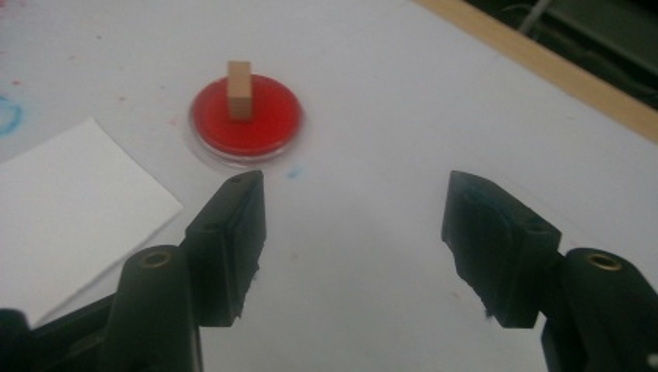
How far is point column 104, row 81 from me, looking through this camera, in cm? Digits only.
25.2
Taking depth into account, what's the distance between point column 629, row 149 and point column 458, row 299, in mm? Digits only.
244
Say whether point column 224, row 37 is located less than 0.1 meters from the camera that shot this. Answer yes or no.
No.
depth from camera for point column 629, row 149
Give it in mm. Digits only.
308
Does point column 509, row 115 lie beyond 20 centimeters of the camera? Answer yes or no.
Yes.
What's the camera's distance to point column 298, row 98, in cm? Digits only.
27.3
